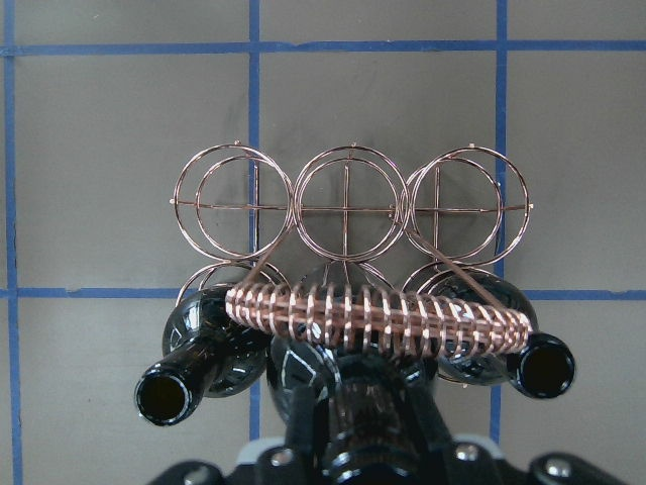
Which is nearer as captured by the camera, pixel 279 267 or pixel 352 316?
pixel 352 316

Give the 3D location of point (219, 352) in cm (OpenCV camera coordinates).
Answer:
(-5.9, 6.0, 24.9)

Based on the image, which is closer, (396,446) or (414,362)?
(396,446)

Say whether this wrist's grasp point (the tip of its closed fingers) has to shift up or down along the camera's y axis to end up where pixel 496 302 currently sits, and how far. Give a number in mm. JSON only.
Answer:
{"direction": "up", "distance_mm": 22}

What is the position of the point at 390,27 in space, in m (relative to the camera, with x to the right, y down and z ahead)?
(0.058, -0.203, 0.447)

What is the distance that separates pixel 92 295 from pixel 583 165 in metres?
0.50

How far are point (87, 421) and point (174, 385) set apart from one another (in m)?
0.34

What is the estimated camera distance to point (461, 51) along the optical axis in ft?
1.46

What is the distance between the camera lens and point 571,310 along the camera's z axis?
45.7cm

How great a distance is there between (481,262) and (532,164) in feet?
0.37

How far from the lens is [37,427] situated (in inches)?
18.63

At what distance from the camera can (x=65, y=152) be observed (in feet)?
1.51

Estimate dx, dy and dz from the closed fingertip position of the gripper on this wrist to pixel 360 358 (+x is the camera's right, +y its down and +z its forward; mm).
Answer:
(0, -18, 4)

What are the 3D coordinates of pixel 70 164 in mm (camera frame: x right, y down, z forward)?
(-256, -74, 460)

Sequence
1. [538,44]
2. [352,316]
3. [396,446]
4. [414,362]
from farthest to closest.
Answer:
[538,44], [414,362], [352,316], [396,446]

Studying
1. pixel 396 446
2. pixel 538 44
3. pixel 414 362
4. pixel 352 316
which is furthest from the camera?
pixel 538 44

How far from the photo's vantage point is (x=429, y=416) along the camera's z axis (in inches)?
5.17

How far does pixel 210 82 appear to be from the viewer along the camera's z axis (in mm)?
453

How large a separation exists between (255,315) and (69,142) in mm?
411

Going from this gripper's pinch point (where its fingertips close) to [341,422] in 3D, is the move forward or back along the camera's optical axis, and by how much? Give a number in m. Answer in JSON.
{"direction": "back", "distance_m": 0.036}

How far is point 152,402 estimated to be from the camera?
0.21 m

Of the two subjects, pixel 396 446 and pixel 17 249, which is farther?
pixel 17 249

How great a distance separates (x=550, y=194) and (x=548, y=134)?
0.06 meters

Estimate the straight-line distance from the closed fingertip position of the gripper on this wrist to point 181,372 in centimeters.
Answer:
9.3

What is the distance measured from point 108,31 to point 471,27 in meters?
0.35

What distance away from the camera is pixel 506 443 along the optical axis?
0.46 m

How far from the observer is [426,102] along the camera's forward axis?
17.69 inches
